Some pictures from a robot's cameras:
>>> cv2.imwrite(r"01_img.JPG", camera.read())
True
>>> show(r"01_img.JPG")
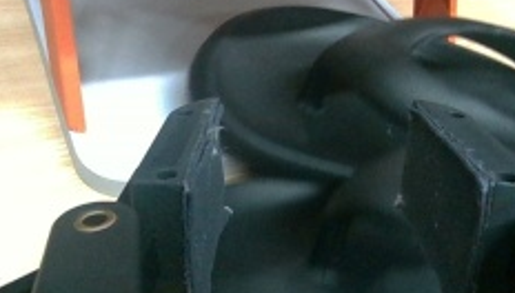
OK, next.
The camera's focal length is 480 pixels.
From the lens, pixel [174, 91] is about 241 millimeters away.
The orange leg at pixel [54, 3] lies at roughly 190 millimeters from the camera.
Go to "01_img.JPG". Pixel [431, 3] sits 313 millimeters from the camera.
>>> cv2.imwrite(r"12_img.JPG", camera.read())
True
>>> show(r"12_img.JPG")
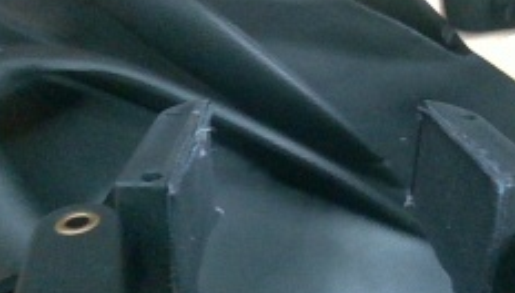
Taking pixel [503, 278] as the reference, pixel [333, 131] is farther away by 107 millimeters.
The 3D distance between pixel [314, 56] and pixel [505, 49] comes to 114 millimeters.
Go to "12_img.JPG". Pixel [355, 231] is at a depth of 178 millimeters.
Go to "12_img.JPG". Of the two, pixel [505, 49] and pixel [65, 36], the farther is pixel [505, 49].
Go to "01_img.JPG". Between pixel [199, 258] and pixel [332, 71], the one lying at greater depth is pixel [332, 71].
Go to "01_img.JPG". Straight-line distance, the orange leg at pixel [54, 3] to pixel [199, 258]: 149 millimeters.
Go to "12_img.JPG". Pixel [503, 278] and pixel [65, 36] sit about 191 millimeters from each other.
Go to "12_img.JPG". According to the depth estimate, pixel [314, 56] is 216 millimeters from the camera.
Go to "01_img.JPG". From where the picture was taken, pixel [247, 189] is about 201 millimeters away.
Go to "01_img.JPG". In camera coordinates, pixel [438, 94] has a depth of 208 millimeters.
